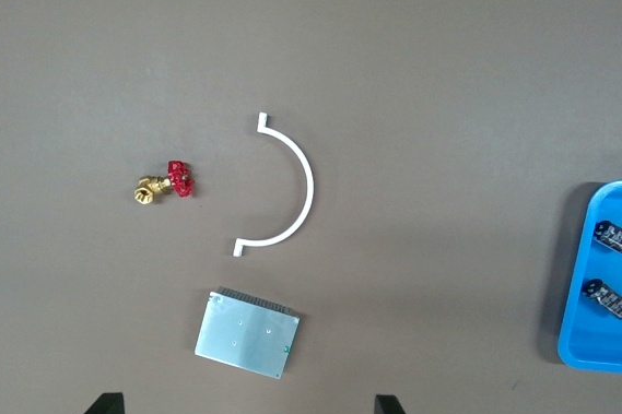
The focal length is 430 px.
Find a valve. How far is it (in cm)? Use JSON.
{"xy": [178, 179], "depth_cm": 55.7}
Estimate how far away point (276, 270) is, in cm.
62.1
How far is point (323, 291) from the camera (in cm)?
62.3
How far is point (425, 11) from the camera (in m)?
0.543
